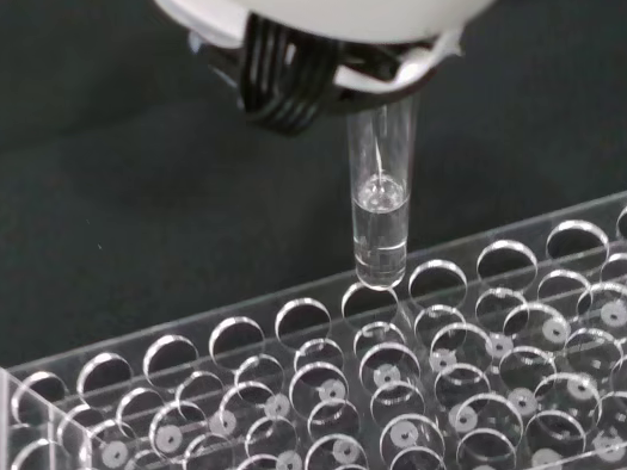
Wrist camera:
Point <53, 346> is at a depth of 34.6 cm.
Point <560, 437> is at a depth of 28.3 cm.
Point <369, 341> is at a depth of 31.1 cm.
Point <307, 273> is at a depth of 34.4 cm.
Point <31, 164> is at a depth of 41.0 cm.
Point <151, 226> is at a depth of 37.4 cm.
